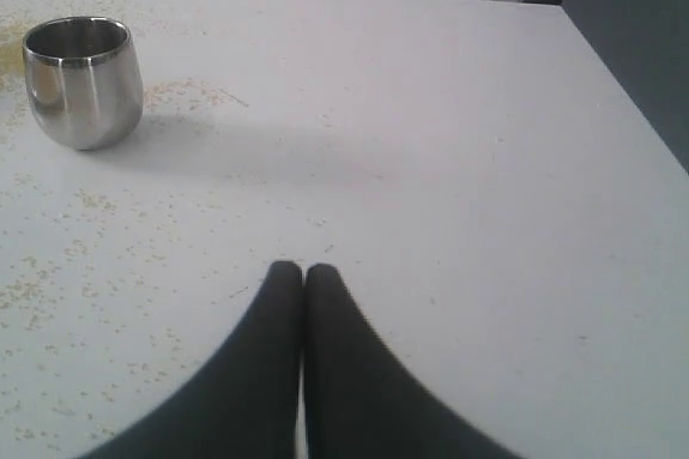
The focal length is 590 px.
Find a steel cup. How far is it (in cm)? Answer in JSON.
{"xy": [84, 82], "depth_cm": 39.2}
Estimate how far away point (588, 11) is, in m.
0.762
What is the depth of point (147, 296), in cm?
33.0
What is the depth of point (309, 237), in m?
0.370
